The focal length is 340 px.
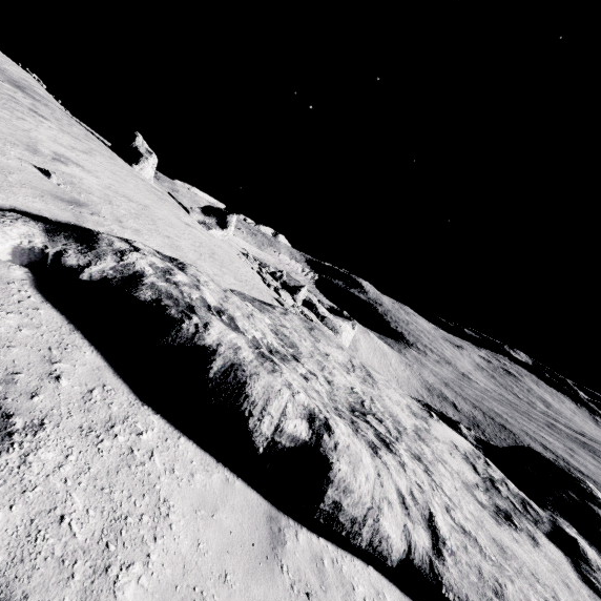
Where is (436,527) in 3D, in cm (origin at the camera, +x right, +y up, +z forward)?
(239, -398, 608)

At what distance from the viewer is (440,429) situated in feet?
42.4

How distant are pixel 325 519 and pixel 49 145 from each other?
42.6ft

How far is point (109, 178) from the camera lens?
42.8 feet

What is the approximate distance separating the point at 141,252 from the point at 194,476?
4.20 m

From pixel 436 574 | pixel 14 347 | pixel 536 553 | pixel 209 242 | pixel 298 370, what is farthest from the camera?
pixel 209 242

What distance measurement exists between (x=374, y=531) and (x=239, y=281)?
12305 mm

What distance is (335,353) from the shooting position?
1284cm

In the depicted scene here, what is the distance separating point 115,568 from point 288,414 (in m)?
2.79

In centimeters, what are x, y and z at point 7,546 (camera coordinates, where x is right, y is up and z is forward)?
(-201, -169, 237)

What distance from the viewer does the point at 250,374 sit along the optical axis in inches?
204

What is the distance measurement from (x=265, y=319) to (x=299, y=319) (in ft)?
12.6

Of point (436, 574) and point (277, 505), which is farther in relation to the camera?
point (436, 574)

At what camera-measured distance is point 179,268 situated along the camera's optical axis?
7510mm

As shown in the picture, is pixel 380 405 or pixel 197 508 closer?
pixel 197 508

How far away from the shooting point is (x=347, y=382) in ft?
34.8

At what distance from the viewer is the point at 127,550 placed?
2.89 m

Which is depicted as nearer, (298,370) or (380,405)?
(298,370)

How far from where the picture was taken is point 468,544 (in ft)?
21.7

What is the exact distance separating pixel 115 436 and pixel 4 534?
1275mm

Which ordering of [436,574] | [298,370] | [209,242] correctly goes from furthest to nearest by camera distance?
1. [209,242]
2. [298,370]
3. [436,574]

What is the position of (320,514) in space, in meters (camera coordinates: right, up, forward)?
(0.28, -2.96, 4.80)

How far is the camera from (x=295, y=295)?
151ft
